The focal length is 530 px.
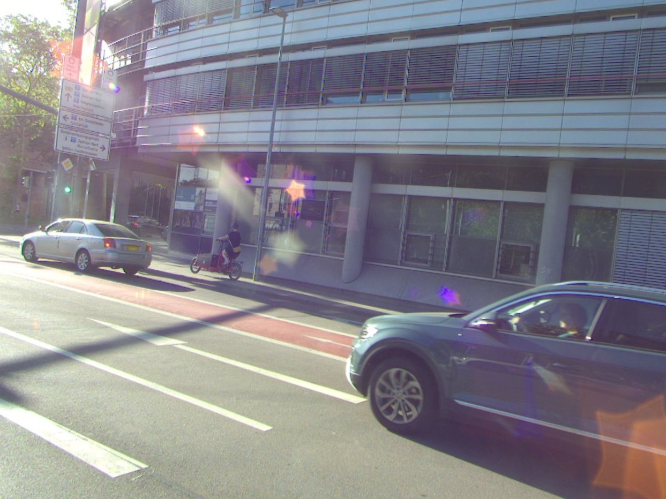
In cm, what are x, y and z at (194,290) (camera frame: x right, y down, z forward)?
(-372, 107, 1437)

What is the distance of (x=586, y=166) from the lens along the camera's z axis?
45.7 feet

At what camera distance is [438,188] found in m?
16.0

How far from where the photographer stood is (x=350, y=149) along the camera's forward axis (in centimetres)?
1654

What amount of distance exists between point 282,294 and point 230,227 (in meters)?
6.10

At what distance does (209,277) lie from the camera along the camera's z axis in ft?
58.3

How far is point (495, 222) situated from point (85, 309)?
11.1 m

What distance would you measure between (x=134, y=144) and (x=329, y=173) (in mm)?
12047

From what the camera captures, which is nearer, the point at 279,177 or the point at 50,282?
the point at 50,282

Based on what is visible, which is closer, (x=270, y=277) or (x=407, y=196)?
(x=407, y=196)

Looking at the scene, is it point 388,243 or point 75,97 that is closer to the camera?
point 388,243

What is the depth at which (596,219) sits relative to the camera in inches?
552

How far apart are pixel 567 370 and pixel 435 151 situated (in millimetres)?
11651

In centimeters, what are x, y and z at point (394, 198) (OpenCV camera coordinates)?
(201, -159, 1726)

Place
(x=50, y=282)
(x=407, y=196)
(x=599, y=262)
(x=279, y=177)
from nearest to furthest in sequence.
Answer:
(x=50, y=282) → (x=599, y=262) → (x=407, y=196) → (x=279, y=177)

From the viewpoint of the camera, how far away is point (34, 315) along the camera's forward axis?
26.6 feet

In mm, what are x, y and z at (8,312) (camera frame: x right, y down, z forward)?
(-4879, 915, 8109)

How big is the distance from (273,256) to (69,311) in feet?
34.6

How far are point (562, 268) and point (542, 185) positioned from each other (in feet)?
7.78

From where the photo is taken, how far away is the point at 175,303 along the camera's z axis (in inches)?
449

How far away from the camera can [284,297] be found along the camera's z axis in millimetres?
14806

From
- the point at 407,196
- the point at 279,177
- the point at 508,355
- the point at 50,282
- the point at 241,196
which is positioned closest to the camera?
the point at 508,355

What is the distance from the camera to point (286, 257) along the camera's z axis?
18830mm
